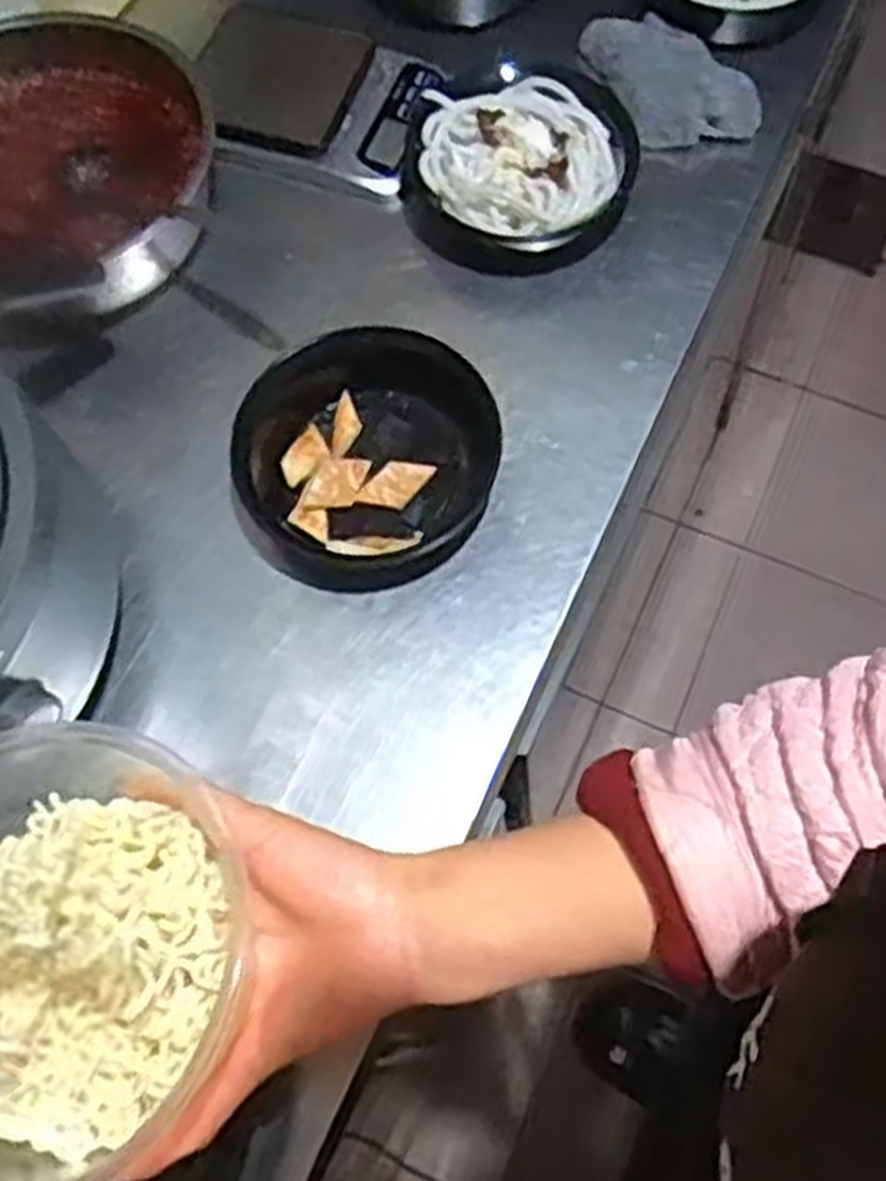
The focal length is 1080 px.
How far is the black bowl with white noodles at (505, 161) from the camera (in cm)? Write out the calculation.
Edges: (400, 172), (637, 172)
Actual size ≈ 18.0 cm
Size in the image = 637 - 400 = 237 px
Distance from the camera = focal length * actual size / size in the image = 1080 * 18.0 / 237 = 82.0 cm
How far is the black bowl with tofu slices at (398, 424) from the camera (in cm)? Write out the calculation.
Edges: (229, 459), (501, 459)
Actual size ≈ 18.2 cm
Size in the image = 501 - 229 = 272 px
Distance from the camera = focal length * actual size / size in the image = 1080 * 18.2 / 272 = 72.3 cm
